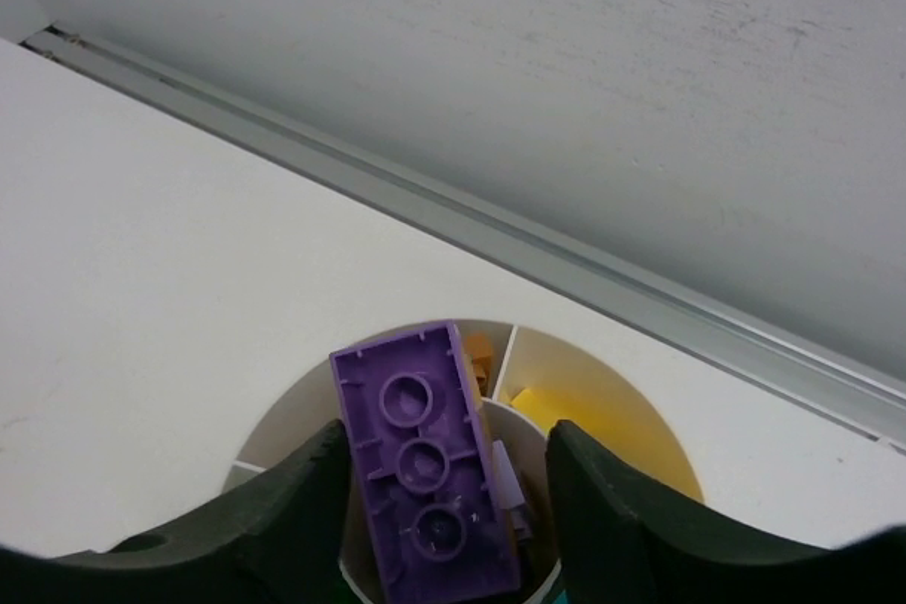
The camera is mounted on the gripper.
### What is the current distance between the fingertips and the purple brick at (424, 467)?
Something like 1.2 cm.

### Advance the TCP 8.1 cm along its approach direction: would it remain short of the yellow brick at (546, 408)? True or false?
False.

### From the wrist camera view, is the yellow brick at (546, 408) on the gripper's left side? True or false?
False.

